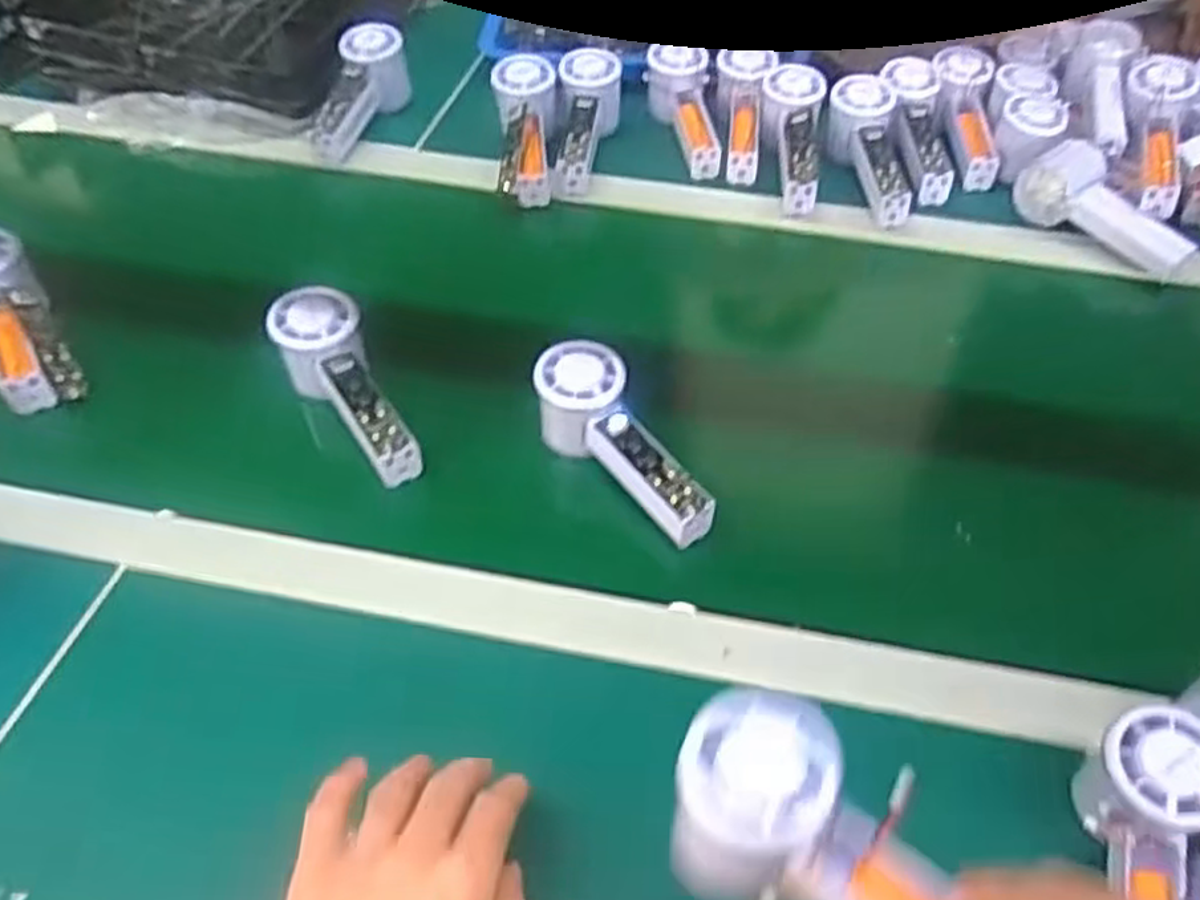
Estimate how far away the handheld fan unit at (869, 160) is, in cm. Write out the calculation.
Edge pixels: (856, 74), (884, 229)
Actual size ~ 13.9 cm
Size in the image = sqrt((884 - 856)**2 + (229 - 74)**2) = 158 px
Focal length ~ 920 px
Depth = focal length * actual size / size in the image = 920 * 13.9 / 158 = 80.9 cm
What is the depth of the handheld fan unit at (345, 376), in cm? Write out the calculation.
Edge pixels: (297, 287), (395, 488)
Actual size ~ 15.1 cm
Size in the image = sqrt((395 - 297)**2 + (488 - 287)**2) = 224 px
Depth = focal length * actual size / size in the image = 920 * 15.1 / 224 = 62.0 cm
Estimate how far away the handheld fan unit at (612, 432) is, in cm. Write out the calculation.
Edge pixels: (549, 346), (684, 549)
Actual size ~ 15.4 cm
Size in the image = sqrt((684 - 549)**2 + (549 - 346)**2) = 244 px
Depth = focal length * actual size / size in the image = 920 * 15.4 / 244 = 58.1 cm
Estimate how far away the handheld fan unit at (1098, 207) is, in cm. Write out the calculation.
Edge pixels: (1038, 156), (1164, 279)
Actual size ~ 14.6 cm
Size in the image = sqrt((1164 - 1038)**2 + (279 - 156)**2) = 176 px
Depth = focal length * actual size / size in the image = 920 * 14.6 / 176 = 76.3 cm
